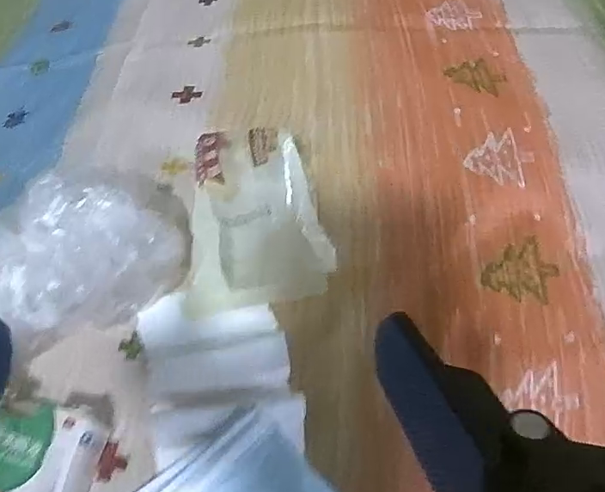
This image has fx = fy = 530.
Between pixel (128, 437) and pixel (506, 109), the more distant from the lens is pixel (506, 109).
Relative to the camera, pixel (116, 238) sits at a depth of 22.0 cm.
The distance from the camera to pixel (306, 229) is 23.2 cm.
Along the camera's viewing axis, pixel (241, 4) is 38.8 cm out.
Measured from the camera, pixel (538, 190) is 27.7 cm away.
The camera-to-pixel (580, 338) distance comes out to 23.3 cm.
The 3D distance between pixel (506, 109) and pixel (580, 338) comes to 14.8 cm.
